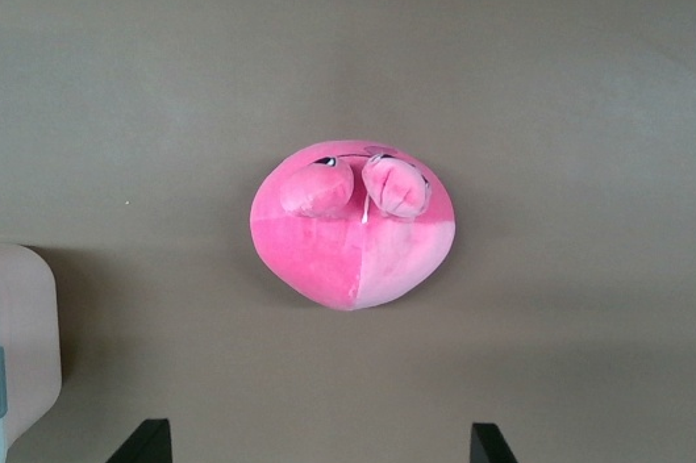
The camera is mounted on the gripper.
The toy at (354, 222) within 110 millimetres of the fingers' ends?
no
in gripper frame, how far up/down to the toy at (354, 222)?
up by 54 millimetres
